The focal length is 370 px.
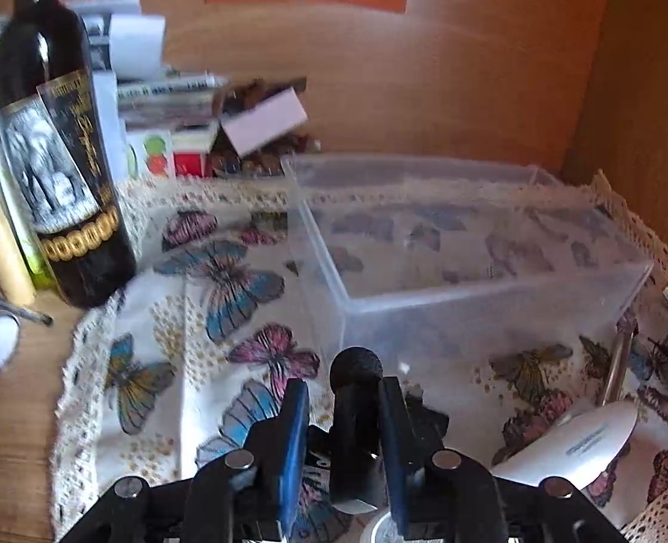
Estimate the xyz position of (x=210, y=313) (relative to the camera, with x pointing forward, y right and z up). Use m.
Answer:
(0.230, -0.080, -0.027)

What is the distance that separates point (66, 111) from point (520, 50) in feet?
1.607

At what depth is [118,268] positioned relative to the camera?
24.2 cm

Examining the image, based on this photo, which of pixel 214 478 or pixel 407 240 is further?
pixel 407 240

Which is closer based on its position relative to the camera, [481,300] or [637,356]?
[481,300]

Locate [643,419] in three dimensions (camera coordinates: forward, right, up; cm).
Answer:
(18.2, 22.5, -10.3)

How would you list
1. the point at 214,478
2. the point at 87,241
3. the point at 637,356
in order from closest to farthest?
1. the point at 214,478
2. the point at 87,241
3. the point at 637,356

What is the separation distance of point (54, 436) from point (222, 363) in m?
0.118

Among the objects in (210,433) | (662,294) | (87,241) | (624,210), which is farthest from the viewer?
(624,210)

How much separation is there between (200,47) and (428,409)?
375 mm

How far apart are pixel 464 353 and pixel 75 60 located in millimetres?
295

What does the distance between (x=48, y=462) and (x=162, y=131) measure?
240 millimetres

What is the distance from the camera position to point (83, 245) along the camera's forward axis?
20.6 centimetres

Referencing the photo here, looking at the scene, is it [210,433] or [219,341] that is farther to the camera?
[219,341]

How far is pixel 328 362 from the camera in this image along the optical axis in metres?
0.205

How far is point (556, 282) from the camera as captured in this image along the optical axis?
0.185 metres

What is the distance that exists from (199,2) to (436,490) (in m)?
0.406

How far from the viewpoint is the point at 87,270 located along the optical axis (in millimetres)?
218

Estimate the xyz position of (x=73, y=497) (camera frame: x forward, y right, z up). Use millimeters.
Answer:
(123, -131, -108)

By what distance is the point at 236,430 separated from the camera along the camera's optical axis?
170 mm

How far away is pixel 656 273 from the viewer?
13.33 inches

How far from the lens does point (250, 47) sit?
1.056ft

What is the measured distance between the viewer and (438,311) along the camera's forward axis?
0.171 m
